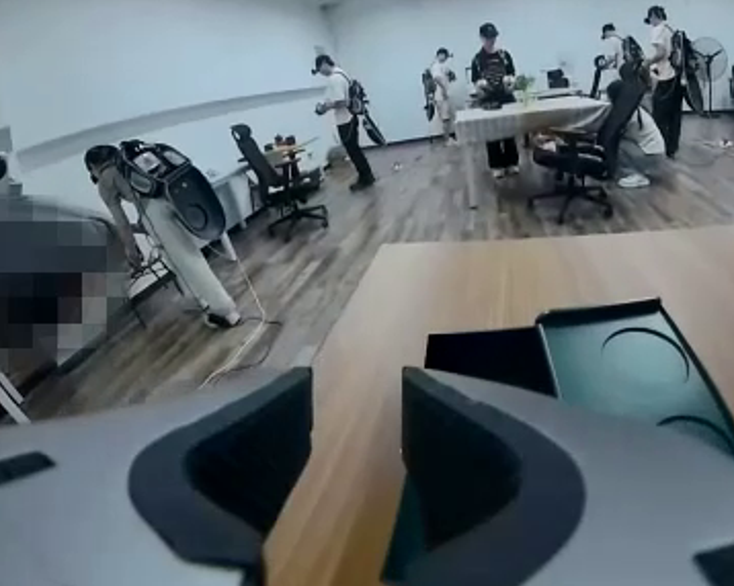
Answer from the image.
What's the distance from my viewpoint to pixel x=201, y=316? 2.02 metres
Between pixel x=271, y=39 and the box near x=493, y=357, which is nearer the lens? the box near x=493, y=357
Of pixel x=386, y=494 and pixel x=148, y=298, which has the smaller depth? pixel x=386, y=494
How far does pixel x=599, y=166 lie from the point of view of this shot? 1.67 metres
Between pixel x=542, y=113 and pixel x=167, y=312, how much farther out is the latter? 0.30 metres
